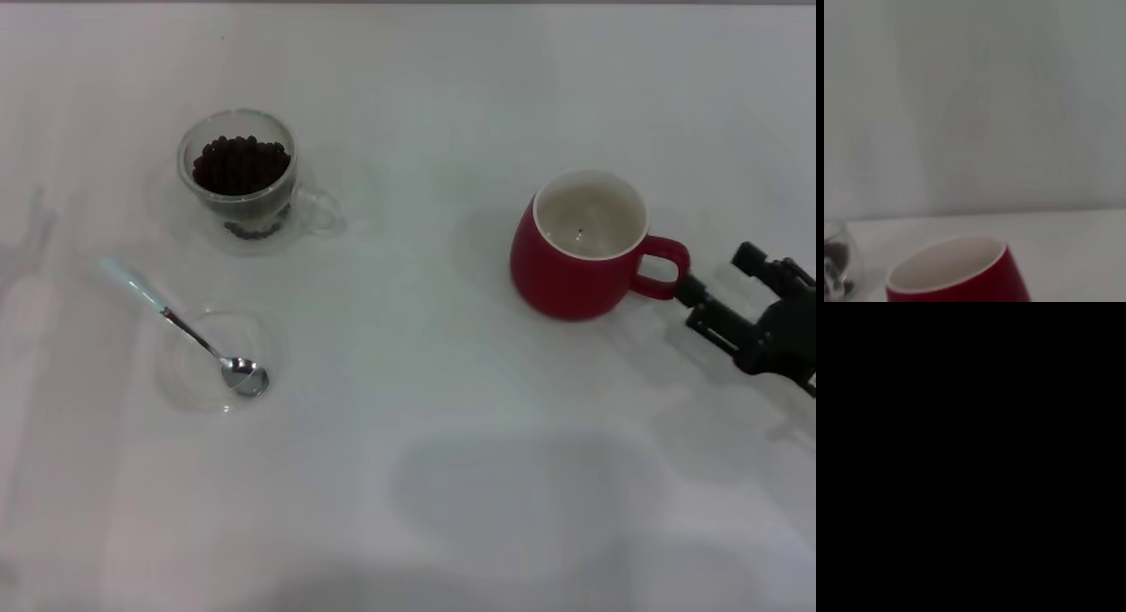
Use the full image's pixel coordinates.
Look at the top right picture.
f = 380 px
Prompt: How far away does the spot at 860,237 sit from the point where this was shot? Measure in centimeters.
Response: The depth is 65.3 cm.

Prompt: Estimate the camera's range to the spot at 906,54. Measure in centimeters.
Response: It's roughly 59.3 cm from the lens.

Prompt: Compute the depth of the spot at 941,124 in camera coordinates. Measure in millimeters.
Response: Depth: 611 mm.

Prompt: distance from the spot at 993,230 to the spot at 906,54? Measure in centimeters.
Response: That's roughly 29.8 cm.

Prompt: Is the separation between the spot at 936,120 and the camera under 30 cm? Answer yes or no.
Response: no

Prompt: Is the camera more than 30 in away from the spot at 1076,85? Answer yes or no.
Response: no

